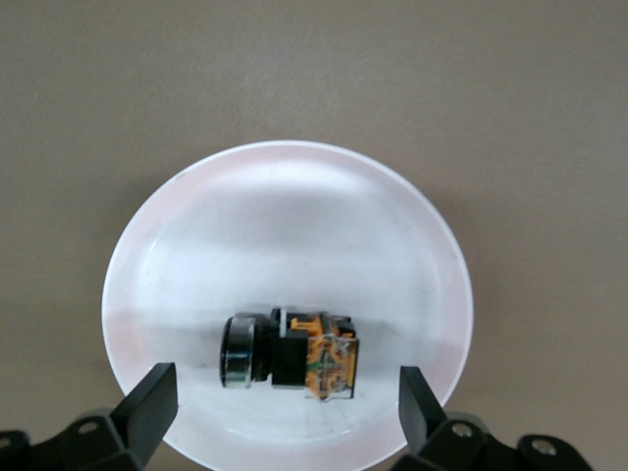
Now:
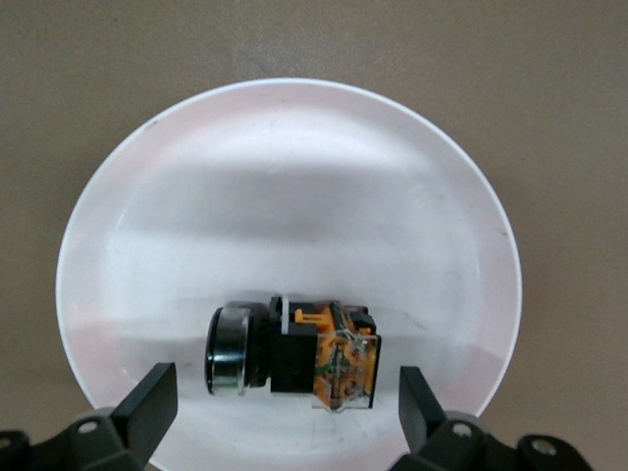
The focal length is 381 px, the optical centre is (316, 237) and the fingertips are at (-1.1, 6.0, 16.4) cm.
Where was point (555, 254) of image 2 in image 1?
[503, 272]
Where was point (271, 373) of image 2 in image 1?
[272, 369]
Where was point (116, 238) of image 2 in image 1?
[148, 261]
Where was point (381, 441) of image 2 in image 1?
[365, 430]
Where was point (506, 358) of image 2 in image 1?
[463, 357]
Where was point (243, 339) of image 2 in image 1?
[250, 342]
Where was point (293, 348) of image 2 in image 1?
[289, 349]
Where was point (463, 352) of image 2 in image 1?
[429, 353]
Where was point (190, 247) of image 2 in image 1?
[208, 267]
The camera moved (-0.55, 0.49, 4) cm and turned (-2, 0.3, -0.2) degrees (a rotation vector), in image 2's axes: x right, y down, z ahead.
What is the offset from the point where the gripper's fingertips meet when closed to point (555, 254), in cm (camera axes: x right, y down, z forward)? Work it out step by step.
In image 1: (503, 272)
Lens distortion: small
With the camera's turn undone = (503, 272) rotated by (2, -0.3, 0.2) degrees = (500, 259)
Shift in x = 500 - 555 = -55 px
Pixels from centre = 500 - 316 = 184 px
Depth = (focal length * move right - pixels from centre * move ahead) / shift = (381 * (-0.55) - 184 * 4) / (-55) = (-209.55 - 736) / (-55) = -945.55 / (-55) = 17.2 cm
Right of the camera = (x - centre x) * depth / focal length = (555 - 316) * 17.2 / 381 = 10.8 cm
Down from the camera = (y - centre y) * depth / focal length = (254 - 237) * 17.2 / 381 = 0.8 cm
From the fingertips = (right, down, depth) - fingertips = (10.8, 0.8, 17.2) - (-1.1, 6.0, 16.4) = (11.9, -5.2, 0.8) cm
Between the fingers? no
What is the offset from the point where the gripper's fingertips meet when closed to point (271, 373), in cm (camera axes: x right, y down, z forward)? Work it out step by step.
In image 1: (272, 369)
Lens distortion: small
With the camera's turn undone = (272, 369) rotated by (2, -0.3, 0.2) degrees = (270, 354)
Shift in y = 354 - 373 = -19 px
Pixels from centre = 354 - 237 = 117 px
Depth = (focal length * move down - pixels from centre * move ahead) / shift = (381 * 0.49 - 117 * 4) / (-19) = (186.69 - 468) / (-19) = -281.31 / (-19) = 14.8 cm
Right of the camera = (x - centre x) * depth / focal length = (271 - 316) * 14.8 / 381 = -1.7 cm
Down from the camera = (y - centre y) * depth / focal length = (373 - 237) * 14.8 / 381 = 5.3 cm
From the fingertips = (right, down, depth) - fingertips = (-1.7, 5.3, 14.8) - (-1.1, 6.0, 16.4) = (-0.6, -0.7, -1.6) cm
Between the fingers? yes
